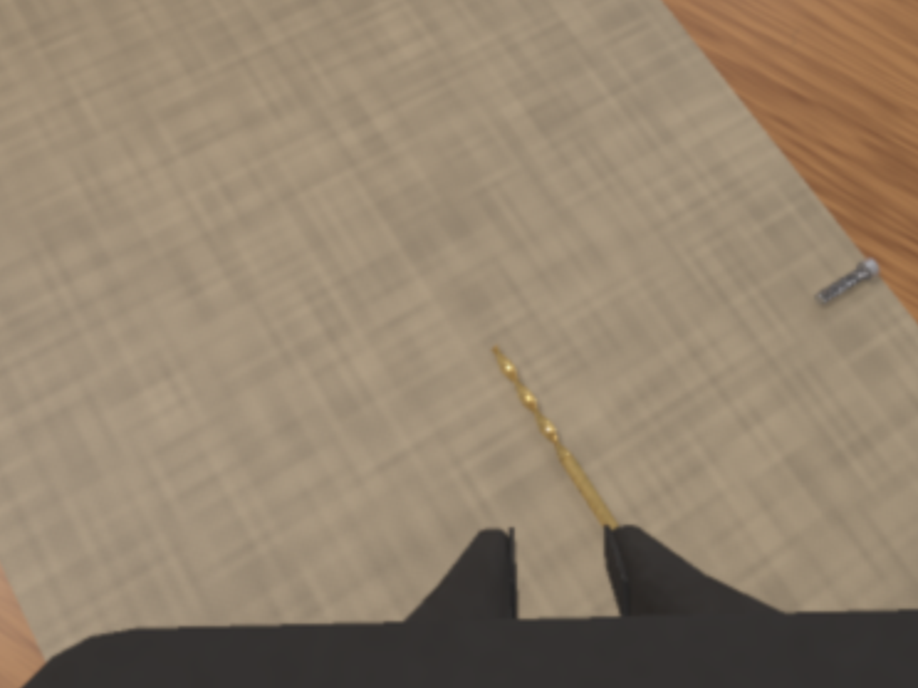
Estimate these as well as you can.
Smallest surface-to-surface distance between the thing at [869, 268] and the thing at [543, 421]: 8.9cm
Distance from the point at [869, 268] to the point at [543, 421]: 11.0cm
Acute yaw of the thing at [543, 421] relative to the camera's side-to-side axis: 58°
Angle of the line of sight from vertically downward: 18°
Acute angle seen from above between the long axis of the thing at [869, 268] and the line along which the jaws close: 30°
